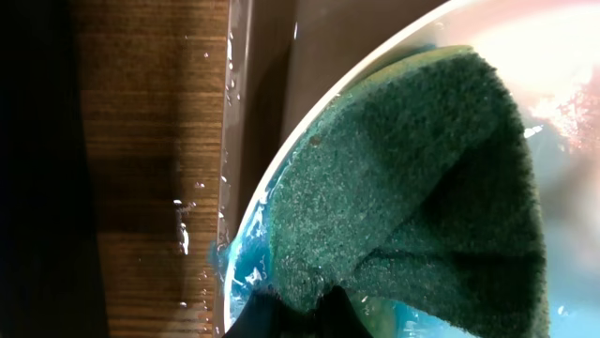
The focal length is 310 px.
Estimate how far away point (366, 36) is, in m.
0.082
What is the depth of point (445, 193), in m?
0.091
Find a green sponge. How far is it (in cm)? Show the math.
Location: (405, 214)
Endpoints: (399, 61), (410, 305)
Size in pixels = √((410 − 399)² + (305 − 61)²) = 244 px
Real size ≈ 7.1 cm
Depth = focal length × real size ÷ size in pixels = 310 × 7.1 ÷ 244 = 9.0 cm
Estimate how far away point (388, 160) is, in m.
0.081
